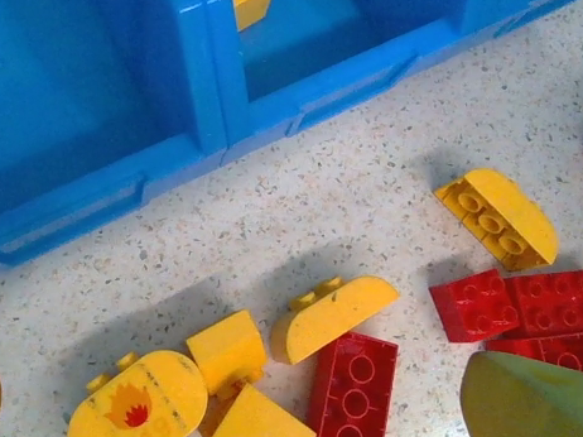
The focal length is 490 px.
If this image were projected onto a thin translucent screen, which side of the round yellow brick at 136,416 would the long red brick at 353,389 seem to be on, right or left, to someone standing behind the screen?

left

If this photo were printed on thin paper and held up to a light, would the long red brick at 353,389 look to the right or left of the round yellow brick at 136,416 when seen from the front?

right

